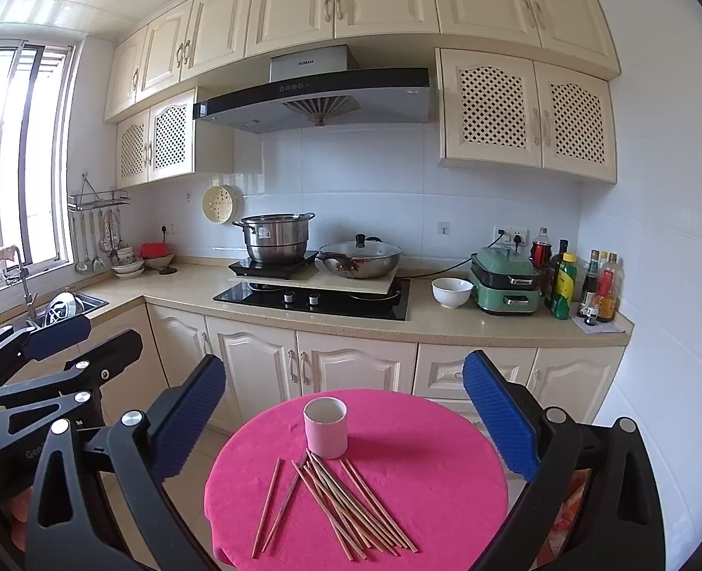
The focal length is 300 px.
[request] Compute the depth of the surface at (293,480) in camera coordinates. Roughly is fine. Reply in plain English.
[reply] The depth is 46 cm.
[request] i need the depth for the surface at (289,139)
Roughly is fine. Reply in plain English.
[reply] Roughly 134 cm from the viewpoint.
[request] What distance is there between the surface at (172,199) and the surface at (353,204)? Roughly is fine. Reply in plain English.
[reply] Around 121 cm, point to point.
